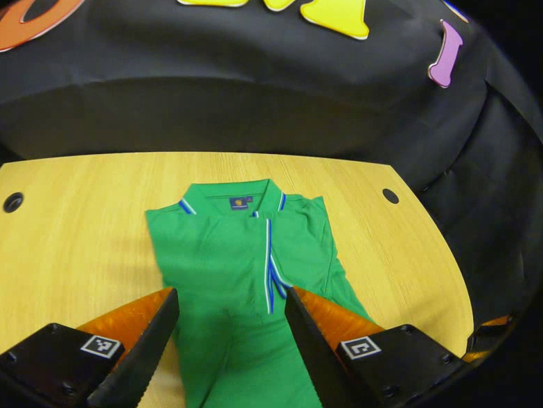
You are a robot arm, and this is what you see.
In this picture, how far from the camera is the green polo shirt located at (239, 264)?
27.7 cm
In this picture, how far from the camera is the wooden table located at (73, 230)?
22.0 cm
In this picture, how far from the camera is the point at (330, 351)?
7.4 cm
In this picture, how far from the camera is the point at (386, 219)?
41.3 cm
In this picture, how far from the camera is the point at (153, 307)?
10.5 cm
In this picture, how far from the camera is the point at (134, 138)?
34.4 cm
